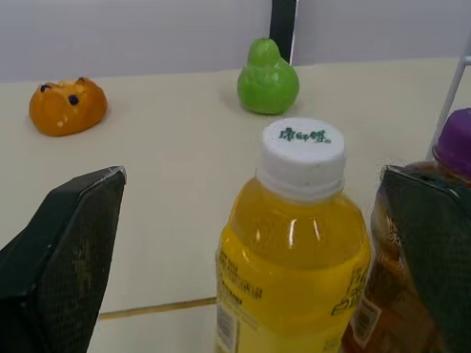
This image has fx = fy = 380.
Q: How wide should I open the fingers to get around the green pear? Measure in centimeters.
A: 7.0 cm
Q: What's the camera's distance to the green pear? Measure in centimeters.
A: 43.3 cm
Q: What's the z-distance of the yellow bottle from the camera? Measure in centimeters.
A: 12.3 cm
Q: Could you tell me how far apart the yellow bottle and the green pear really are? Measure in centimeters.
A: 33.1 cm
